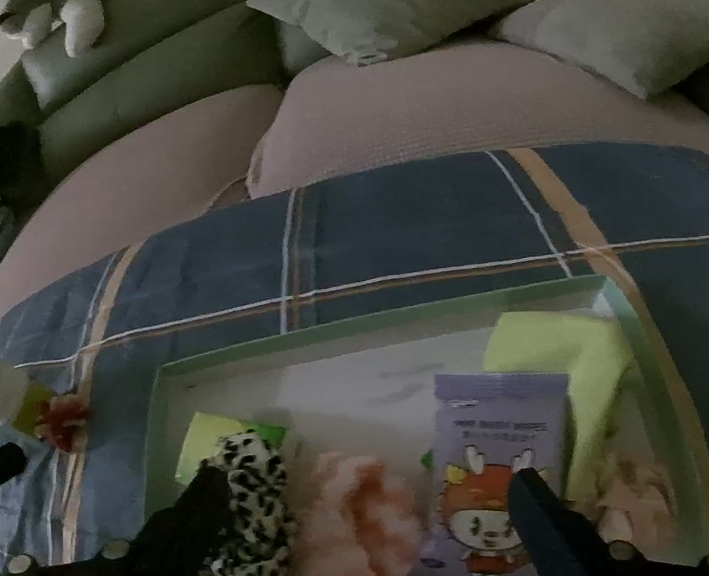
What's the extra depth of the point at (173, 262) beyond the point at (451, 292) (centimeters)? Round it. The gap is 10 cm.
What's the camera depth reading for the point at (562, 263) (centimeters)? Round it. Looks like 24 cm.
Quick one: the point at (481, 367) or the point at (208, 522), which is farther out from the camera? It's the point at (481, 367).
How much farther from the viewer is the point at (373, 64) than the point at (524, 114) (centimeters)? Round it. by 18 cm
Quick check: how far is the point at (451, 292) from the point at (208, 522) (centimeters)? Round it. I get 20 cm.
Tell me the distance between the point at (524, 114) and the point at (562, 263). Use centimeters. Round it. It's about 26 cm.
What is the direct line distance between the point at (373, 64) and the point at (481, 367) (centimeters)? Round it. I get 57 cm.
